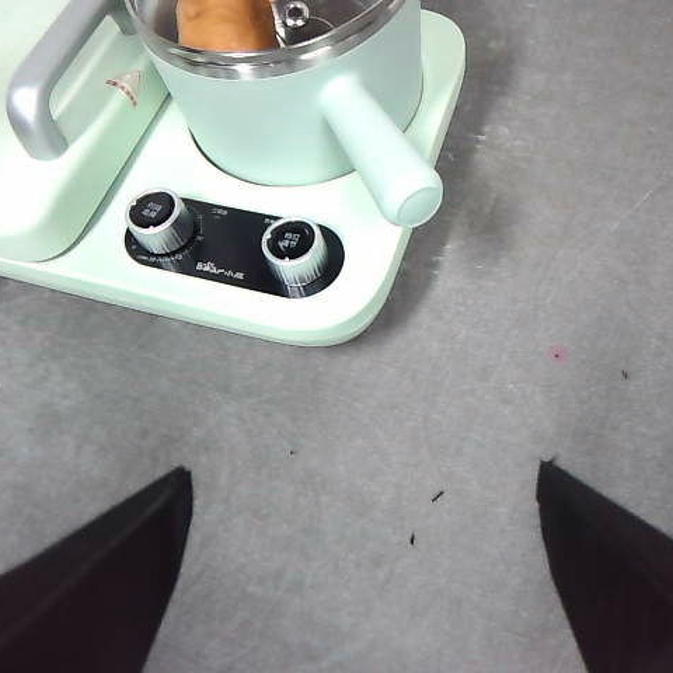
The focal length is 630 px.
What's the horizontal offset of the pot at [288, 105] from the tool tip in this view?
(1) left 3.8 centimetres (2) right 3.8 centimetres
(1)
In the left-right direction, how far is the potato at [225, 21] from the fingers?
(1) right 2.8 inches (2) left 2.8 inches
(2)
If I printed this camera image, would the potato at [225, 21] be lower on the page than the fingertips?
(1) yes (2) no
(2)
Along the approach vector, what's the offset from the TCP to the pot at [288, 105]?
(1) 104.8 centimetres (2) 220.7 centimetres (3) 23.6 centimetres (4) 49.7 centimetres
(3)
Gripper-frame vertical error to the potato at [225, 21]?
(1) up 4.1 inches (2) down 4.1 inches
(1)
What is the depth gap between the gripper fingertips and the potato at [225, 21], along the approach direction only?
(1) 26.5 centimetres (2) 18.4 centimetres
(1)
